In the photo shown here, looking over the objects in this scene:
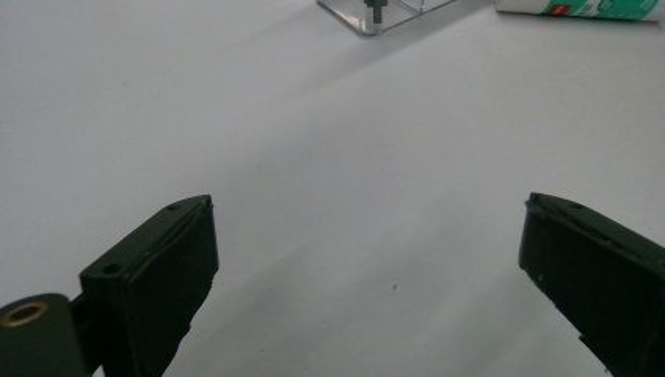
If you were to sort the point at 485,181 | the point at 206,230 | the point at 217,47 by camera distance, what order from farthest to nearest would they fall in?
the point at 217,47
the point at 485,181
the point at 206,230

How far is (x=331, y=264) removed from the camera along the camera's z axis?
0.127 m

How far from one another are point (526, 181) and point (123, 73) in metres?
0.217

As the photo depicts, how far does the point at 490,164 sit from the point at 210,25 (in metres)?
0.186

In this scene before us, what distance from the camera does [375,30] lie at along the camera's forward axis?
20.5cm

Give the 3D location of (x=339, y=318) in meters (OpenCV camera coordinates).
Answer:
(0.002, 0.044, 0.116)

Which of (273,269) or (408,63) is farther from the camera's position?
(408,63)

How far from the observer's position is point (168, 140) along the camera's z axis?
16.3 cm

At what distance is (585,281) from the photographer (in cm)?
7.2

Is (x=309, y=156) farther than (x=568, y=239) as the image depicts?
Yes

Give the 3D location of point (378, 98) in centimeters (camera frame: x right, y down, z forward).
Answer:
(2.3, -4.6, 17.5)

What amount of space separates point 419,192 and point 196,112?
117 mm

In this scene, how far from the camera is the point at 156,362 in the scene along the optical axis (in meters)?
0.065

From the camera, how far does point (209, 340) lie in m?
0.113

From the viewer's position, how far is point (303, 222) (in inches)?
5.40

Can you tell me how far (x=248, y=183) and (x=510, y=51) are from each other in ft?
0.543

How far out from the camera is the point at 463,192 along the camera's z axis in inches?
5.61

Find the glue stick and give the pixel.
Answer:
(579, 7)
